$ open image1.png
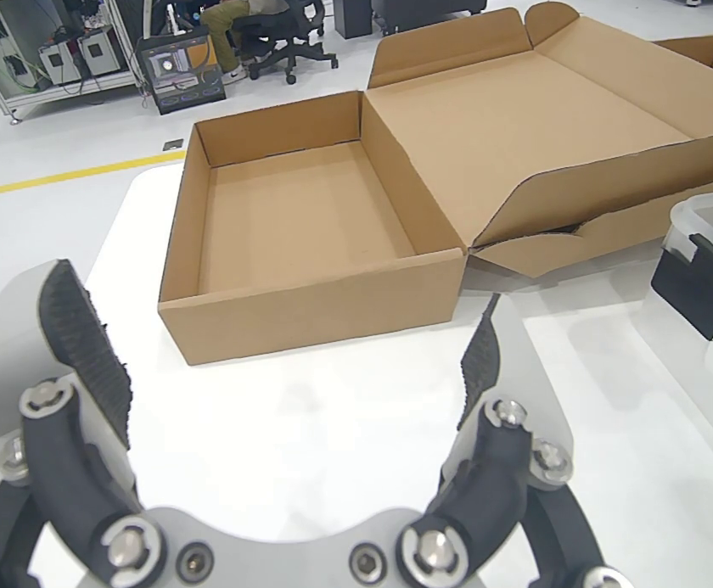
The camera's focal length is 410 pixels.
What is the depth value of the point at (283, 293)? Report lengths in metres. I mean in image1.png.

0.27 m.

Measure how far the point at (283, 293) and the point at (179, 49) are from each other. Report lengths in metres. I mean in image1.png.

2.78 m.

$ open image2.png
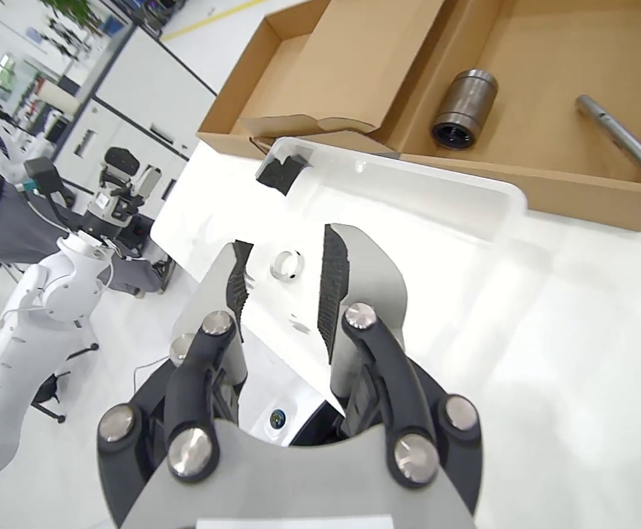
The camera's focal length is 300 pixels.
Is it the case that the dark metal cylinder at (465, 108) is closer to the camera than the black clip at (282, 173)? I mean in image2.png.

Yes.

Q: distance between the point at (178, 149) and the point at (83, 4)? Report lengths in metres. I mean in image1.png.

1.68 m.

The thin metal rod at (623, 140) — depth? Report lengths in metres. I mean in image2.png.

0.23 m.

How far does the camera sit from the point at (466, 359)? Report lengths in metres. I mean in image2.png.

0.29 m.

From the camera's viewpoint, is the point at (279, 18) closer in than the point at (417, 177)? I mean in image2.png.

No.

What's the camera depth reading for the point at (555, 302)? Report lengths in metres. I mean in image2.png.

0.26 m.

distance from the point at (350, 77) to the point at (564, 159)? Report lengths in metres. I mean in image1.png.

2.69 m.

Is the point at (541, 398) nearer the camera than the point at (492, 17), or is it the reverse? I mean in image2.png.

The point at (541, 398).

